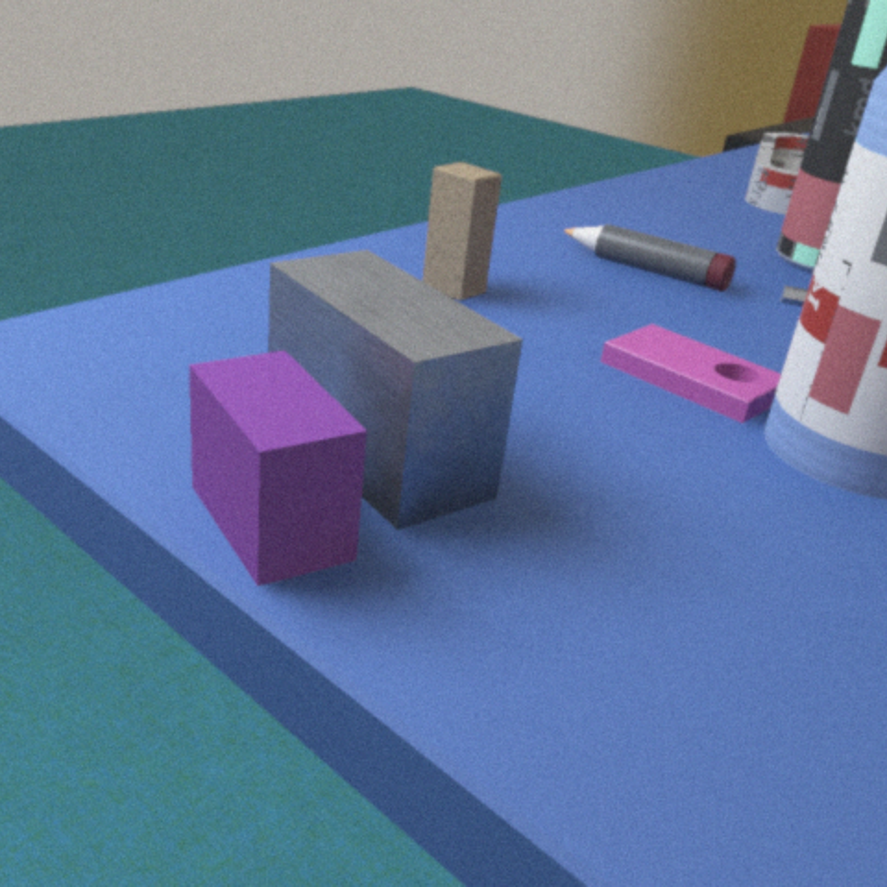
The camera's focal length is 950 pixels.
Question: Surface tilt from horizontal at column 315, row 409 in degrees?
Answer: 0°

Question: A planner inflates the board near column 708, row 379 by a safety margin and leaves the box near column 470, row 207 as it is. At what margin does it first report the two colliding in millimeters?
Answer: 73 mm

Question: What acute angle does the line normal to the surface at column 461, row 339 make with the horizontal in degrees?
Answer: 90°

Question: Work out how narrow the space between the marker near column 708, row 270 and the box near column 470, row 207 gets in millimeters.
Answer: 82 mm

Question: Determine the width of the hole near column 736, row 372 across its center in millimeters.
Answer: 16 mm

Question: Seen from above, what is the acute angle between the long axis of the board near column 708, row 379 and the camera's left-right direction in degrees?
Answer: 44°

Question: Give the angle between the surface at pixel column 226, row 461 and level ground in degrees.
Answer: 90°

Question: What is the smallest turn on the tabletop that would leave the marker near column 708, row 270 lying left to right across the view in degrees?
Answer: 33°

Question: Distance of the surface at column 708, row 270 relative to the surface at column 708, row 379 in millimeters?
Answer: 122 mm

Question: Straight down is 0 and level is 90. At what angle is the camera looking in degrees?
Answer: 61°

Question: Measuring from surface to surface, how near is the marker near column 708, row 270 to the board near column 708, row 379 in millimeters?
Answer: 78 mm

